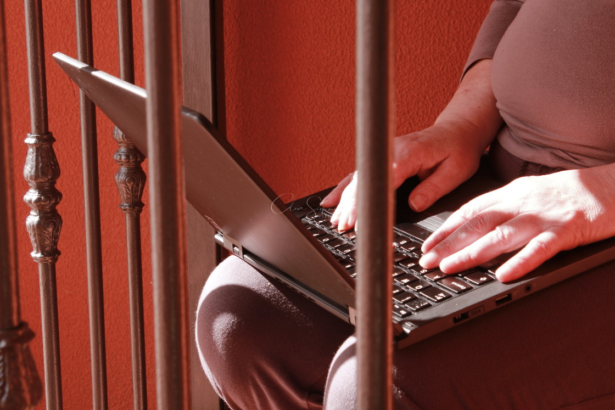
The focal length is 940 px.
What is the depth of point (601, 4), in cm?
90.4
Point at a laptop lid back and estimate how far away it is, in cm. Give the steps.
Pixel: (223, 188)
Opposite edges: (56, 52), (353, 303)
Size in pixels = √((353 - 56)² + (303 - 52)²) = 389 px
Physical size ≈ 31.4 cm
Distance from the camera = focal length × physical size / size in pixels = 940 × 31.4 / 389 = 75.9 cm
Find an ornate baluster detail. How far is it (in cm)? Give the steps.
Pixel: (43, 197)
Opposite edges: (39, 136), (45, 262)
Size in pixels = √((45 - 39)² + (262 - 136)²) = 126 px
Physical size ≈ 13.5 cm
Distance from the camera = focal length × physical size / size in pixels = 940 × 13.5 / 126 = 100.7 cm
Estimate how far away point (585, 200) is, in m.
0.84
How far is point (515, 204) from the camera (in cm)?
84.9
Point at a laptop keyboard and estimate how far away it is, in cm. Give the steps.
Pixel: (404, 267)
Opposite edges: (297, 215), (476, 287)
Size in pixels = √((476 - 297)² + (287 - 215)²) = 193 px
Physical size ≈ 16.8 cm
Distance from the camera = focal length × physical size / size in pixels = 940 × 16.8 / 193 = 81.8 cm
